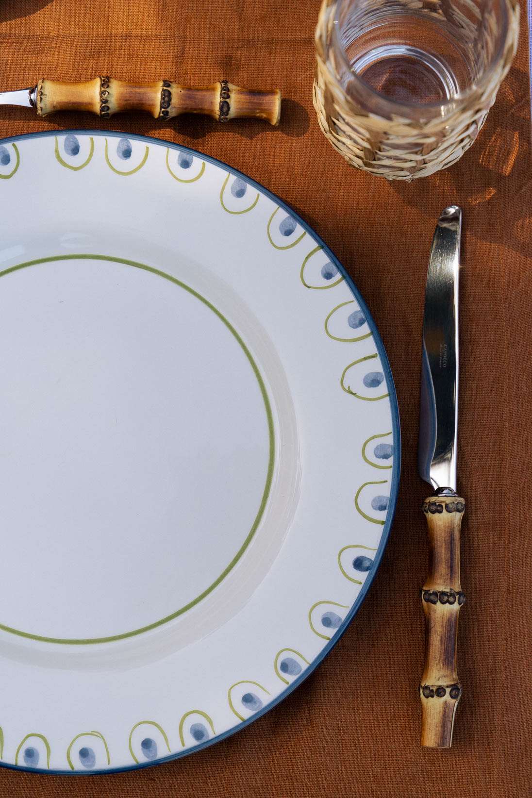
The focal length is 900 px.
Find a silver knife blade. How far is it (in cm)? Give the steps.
Position in the image: (440, 356)
Opposite edges: (435, 488), (447, 207)
Apparent size = √((447 - 435)² + (488 - 207)²) = 281 px
Real size ≈ 12.3 cm
Distance from the camera = focal length × real size / apparent size = 900 × 12.3 / 281 = 39.4 cm
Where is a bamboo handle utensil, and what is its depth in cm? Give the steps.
Position in the image: (442, 480)
Opposite edges: (438, 744), (450, 205)
Apparent size = √((450 - 438)² + (744 - 205)²) = 539 px
Real size ≈ 23.4 cm
Distance from the camera = focal length × real size / apparent size = 900 × 23.4 / 539 = 39.1 cm
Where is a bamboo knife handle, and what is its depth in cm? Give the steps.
Position in the image: (441, 621)
Opposite edges: (436, 745), (446, 496)
Apparent size = √((446 - 436)² + (745 - 496)²) = 249 px
Real size ≈ 10.6 cm
Distance from the camera = focal length × real size / apparent size = 900 × 10.6 / 249 = 38.3 cm
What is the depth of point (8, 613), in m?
0.39
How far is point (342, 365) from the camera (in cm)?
38.3
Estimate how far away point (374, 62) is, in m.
0.39
